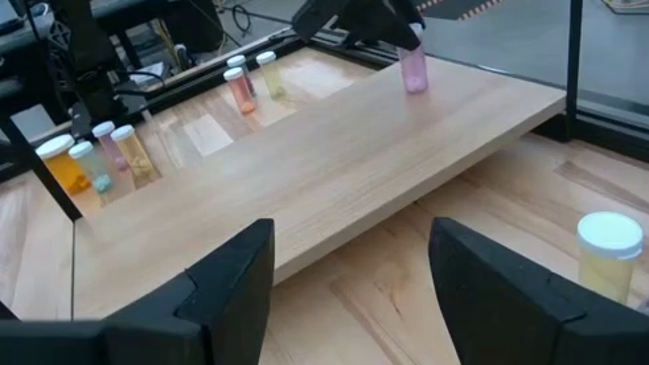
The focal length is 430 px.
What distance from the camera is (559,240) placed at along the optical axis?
0.288m

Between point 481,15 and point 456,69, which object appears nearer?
point 456,69

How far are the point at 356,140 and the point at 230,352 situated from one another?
1.023 feet

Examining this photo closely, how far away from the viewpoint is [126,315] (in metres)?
0.061

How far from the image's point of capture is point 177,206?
36.4cm

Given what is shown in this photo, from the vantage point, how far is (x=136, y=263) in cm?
31.5

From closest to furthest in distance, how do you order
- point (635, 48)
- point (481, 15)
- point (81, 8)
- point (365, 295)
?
1. point (365, 295)
2. point (81, 8)
3. point (635, 48)
4. point (481, 15)

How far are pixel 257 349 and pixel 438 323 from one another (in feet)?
0.653

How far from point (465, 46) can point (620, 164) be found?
2.689 m

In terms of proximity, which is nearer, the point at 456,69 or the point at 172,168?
the point at 456,69

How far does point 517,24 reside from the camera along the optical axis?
284.4 centimetres

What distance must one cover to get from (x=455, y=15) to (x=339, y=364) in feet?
11.375

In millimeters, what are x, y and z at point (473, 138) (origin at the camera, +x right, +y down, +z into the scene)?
(114, -34, 329)

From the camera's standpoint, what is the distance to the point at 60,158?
51.7 centimetres

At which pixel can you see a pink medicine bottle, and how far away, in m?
(415, 66), 0.398 m

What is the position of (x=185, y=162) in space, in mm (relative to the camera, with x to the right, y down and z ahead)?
(-174, -26, 532)

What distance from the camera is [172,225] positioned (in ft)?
1.125

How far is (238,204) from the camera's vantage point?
1.124 ft
